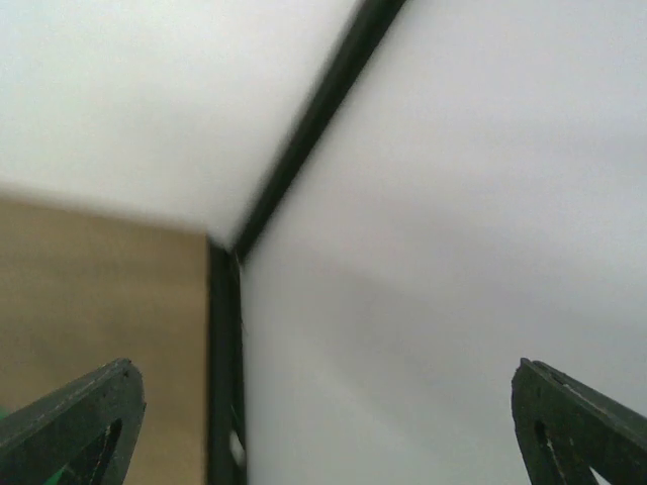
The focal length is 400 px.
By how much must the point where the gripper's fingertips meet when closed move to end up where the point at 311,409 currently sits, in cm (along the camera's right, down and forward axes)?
(-1.0, 11.0, 24.3)

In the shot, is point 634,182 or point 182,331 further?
point 182,331

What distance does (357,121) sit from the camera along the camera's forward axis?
371mm

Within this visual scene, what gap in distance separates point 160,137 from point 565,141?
397mm

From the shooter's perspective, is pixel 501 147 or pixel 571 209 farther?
pixel 501 147

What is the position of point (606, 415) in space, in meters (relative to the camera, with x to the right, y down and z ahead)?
(0.048, 0.029, 0.066)

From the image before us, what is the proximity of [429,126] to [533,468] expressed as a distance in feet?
0.780

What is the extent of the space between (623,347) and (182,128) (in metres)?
0.428

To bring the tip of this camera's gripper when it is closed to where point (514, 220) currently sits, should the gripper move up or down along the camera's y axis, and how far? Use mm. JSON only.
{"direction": "up", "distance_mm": 46}

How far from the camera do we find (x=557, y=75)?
0.200 meters

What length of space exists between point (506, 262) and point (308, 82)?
30.3 cm

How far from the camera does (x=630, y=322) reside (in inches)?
6.01

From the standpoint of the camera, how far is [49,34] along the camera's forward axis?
34.4 cm

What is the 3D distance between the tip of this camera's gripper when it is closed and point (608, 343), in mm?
131

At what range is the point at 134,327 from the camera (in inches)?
15.88

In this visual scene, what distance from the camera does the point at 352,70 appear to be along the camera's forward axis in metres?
0.381

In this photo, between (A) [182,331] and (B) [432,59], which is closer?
(B) [432,59]

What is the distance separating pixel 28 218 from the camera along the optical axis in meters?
0.420

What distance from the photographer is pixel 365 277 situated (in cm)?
31.0

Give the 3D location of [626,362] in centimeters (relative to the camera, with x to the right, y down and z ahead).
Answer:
(11.8, 4.6, 15.1)

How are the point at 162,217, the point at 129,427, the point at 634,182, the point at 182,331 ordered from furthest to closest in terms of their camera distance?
the point at 162,217
the point at 182,331
the point at 634,182
the point at 129,427

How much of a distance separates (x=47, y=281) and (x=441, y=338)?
14.93 inches

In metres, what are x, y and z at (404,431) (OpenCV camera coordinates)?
(0.051, 0.117, 0.242)

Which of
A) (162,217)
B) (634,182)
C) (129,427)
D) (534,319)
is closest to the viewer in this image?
(129,427)

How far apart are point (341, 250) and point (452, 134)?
0.138 m

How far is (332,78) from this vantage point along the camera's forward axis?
392 mm

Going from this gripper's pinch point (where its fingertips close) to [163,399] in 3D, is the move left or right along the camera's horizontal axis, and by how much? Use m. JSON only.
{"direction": "left", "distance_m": 0.153}
